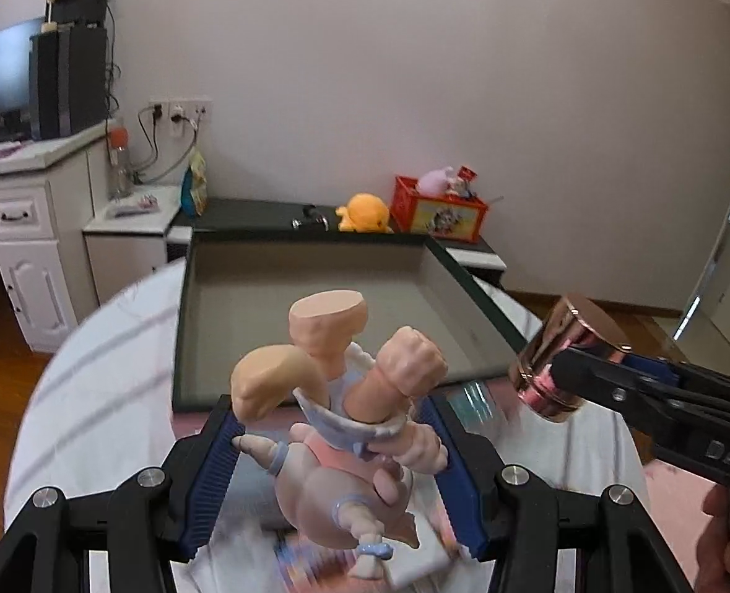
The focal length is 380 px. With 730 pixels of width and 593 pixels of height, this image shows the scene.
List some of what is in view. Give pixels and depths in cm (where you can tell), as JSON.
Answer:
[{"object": "round table", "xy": [90, 392], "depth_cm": 23.3}, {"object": "jar", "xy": [552, 338], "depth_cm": 16.7}, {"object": "red crate", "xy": [440, 206], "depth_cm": 134.6}, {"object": "orange plush", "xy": [366, 212], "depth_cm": 123.1}, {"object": "open dark box", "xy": [214, 299], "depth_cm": 36.1}, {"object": "pink pig figurine", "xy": [344, 423]}]

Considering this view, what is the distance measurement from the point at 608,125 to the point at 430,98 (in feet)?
3.189

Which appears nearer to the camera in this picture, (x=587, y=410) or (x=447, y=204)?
(x=587, y=410)

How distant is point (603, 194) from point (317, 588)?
2.112 meters

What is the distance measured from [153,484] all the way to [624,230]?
240.4 cm

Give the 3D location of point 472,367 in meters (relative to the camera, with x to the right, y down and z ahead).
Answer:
(0.104, 0.067, 0.352)

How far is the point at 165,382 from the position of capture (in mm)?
265

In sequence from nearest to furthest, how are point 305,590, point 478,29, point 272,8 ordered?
1. point 305,590
2. point 272,8
3. point 478,29

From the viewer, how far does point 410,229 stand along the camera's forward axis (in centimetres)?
138.0

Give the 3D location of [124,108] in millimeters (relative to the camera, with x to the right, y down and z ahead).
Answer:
(-883, -722, 1095)

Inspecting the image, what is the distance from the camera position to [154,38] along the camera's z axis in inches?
38.43

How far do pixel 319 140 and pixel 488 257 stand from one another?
766 millimetres

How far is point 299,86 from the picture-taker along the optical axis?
1215 mm

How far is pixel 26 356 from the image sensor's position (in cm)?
97.4

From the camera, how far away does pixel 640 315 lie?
2298 millimetres

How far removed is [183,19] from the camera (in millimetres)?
967

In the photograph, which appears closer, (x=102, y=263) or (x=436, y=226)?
(x=102, y=263)

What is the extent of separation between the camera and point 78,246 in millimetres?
956
